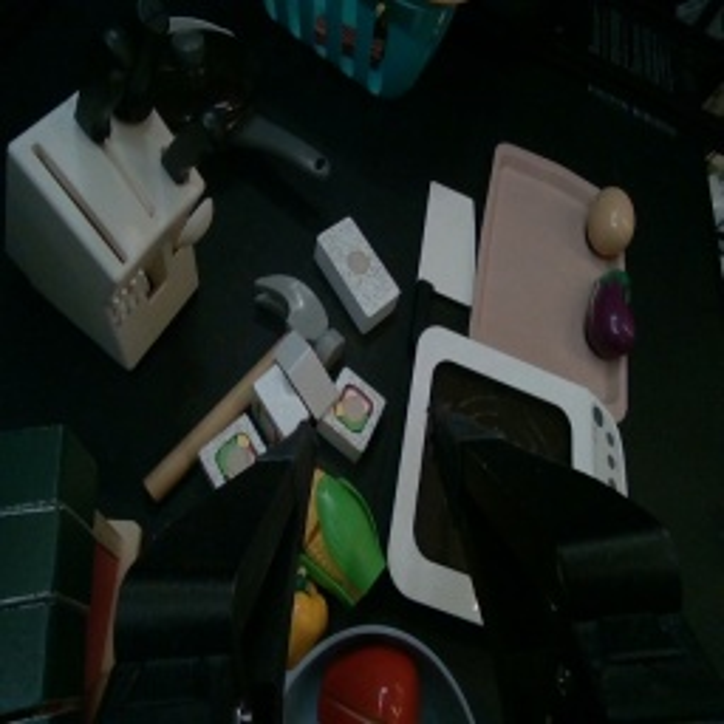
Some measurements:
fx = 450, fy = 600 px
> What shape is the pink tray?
A rectangle with rounded corners
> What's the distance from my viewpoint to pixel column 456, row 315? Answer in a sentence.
Its depth is about 42.6 cm.
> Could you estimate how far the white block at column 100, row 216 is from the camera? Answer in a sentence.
I'd estimate 26.3 cm.
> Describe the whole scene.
A dimly lit dark surface is covered with toy kitchen items and other objects, seen from above with two black gripper fingers in the foreground. There is a knife block and a pan at the upper left, a hammer and small white blocks in the middle, and a pink tray holding an egg and an eggplant on the right. Toy corn and a bowl with something red in it sit near the bottom.
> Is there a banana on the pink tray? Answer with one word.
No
